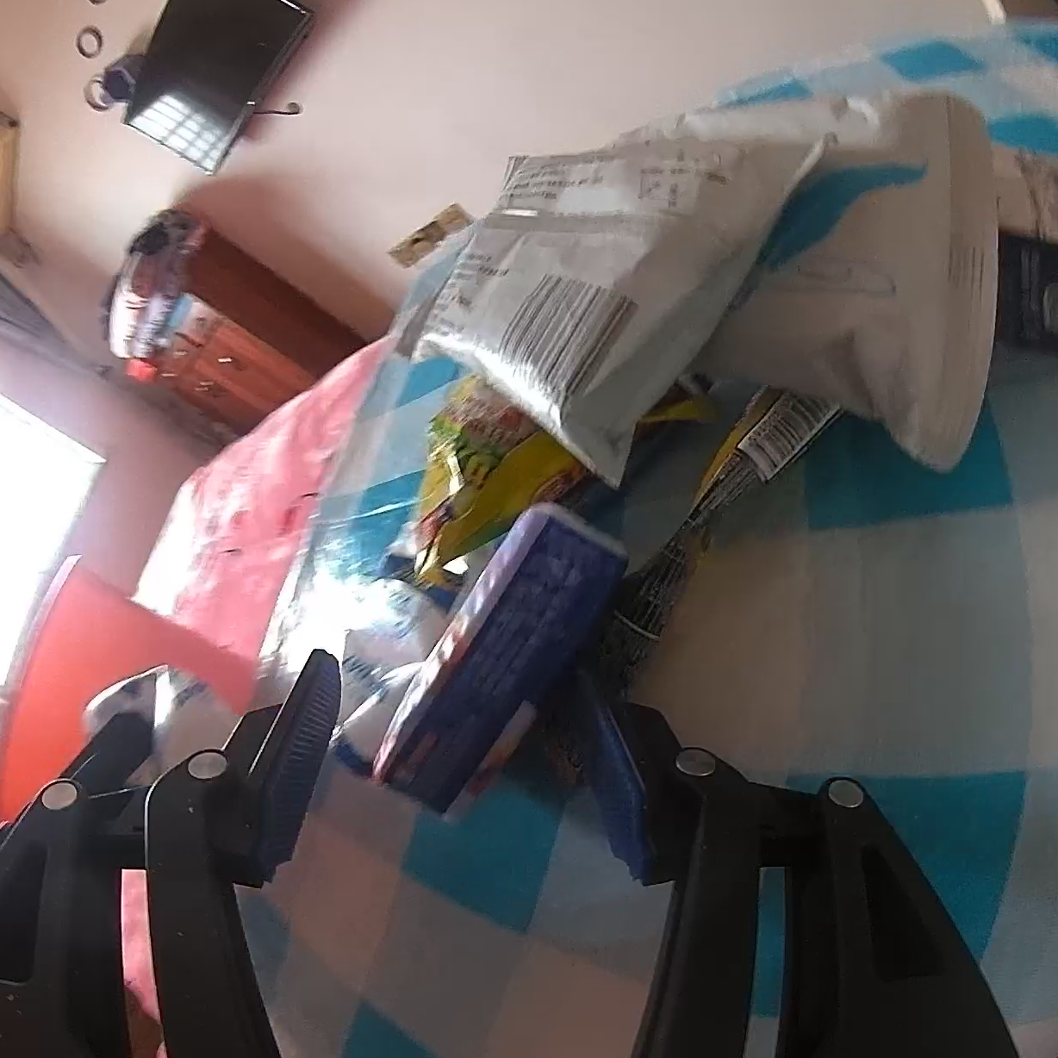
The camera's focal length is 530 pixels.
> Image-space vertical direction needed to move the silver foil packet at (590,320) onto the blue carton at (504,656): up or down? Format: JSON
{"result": "down"}
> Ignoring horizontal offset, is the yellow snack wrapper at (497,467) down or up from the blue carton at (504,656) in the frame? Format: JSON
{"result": "up"}
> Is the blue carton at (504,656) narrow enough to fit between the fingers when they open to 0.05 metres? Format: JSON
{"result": true}
